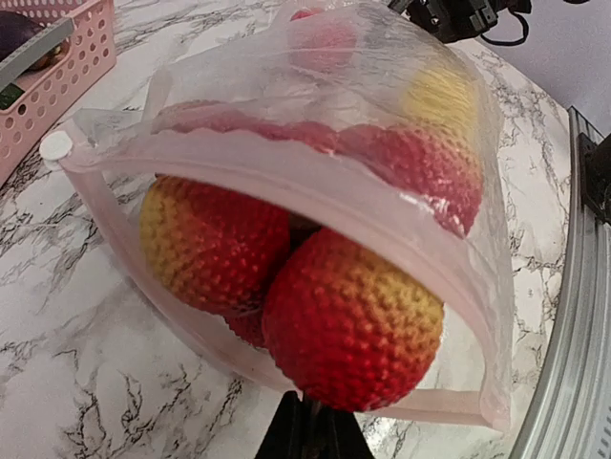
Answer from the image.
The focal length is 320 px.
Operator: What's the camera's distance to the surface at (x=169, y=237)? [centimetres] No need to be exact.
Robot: ~7 centimetres.
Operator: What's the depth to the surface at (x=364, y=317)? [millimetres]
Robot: ~62 millimetres.
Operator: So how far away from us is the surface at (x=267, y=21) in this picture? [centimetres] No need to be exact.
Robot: ~33 centimetres.
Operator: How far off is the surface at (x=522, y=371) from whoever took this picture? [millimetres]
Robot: ~184 millimetres.
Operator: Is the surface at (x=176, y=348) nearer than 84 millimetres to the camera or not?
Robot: No.
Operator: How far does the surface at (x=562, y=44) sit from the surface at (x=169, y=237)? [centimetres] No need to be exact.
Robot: ~69 centimetres.
